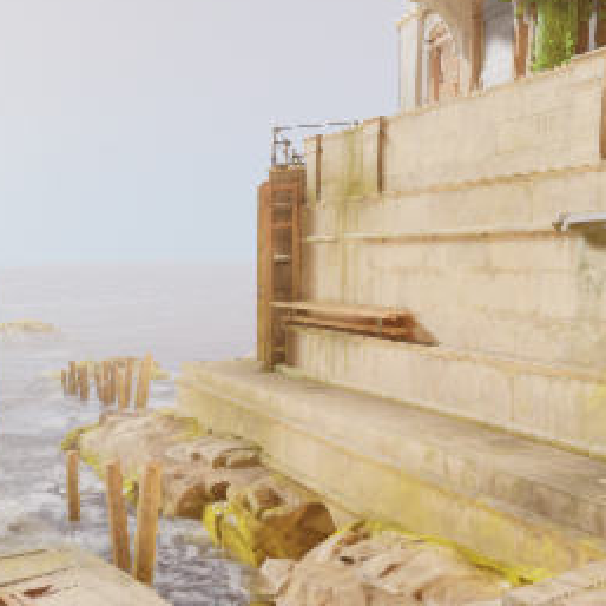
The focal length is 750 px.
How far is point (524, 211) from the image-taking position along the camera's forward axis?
13248 mm

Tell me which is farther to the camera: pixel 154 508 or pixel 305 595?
pixel 154 508

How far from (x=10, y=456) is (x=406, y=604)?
59.8 feet

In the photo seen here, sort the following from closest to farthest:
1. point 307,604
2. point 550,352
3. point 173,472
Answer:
point 307,604 → point 550,352 → point 173,472

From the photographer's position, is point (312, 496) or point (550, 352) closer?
point (550, 352)

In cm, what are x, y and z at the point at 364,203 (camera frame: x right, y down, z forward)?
(111, -202, 1693)

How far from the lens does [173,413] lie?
20.9 metres

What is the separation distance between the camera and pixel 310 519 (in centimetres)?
1422

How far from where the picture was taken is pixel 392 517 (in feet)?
41.7

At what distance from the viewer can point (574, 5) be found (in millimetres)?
18402

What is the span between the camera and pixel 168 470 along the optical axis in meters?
16.3

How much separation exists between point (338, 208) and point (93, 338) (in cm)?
4852

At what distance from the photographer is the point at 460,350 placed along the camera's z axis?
1415 cm

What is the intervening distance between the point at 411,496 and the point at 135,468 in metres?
8.45

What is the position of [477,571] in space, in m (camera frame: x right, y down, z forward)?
(2.14, 3.53, 10.24)

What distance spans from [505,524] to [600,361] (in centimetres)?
289

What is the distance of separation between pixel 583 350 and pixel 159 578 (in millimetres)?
8988

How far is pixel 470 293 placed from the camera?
14.3 meters

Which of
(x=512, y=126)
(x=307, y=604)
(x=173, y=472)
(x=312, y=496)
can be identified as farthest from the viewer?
(x=173, y=472)

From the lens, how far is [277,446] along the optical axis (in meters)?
16.0

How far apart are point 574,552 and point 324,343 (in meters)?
8.92

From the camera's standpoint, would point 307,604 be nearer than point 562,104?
Yes

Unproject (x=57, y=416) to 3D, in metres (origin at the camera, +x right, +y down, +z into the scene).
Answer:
(-10.67, 4.97, 31.02)
